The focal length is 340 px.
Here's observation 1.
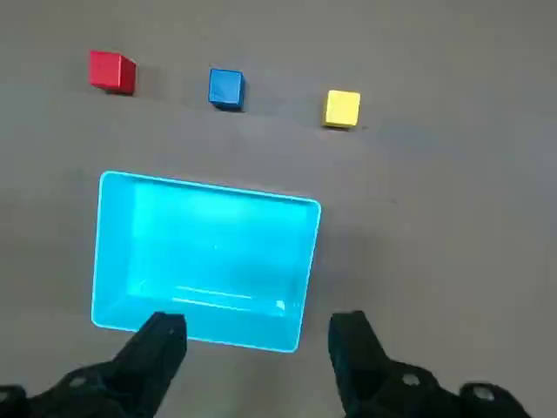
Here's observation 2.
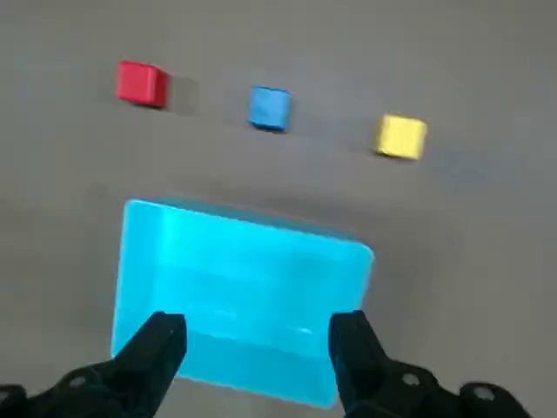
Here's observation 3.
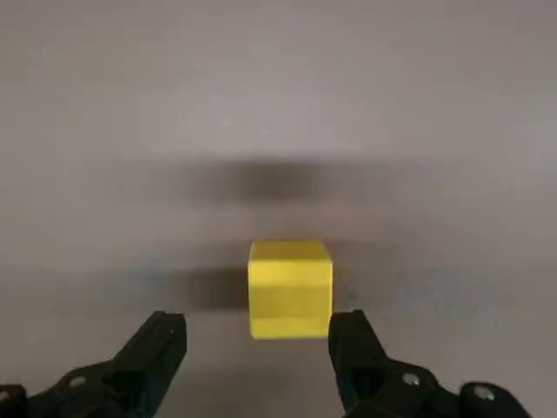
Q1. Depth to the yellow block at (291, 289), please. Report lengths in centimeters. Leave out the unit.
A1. 19.8

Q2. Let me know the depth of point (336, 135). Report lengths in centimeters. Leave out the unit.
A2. 23.3

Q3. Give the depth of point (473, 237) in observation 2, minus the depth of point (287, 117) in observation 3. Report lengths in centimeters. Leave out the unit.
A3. 28.7

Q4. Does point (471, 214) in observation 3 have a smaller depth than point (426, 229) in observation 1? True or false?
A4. True

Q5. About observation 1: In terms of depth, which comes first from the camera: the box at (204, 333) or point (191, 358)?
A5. box at (204, 333)

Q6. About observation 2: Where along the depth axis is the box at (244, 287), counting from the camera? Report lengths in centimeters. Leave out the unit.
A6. 54.9

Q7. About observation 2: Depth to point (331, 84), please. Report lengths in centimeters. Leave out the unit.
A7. 48.5

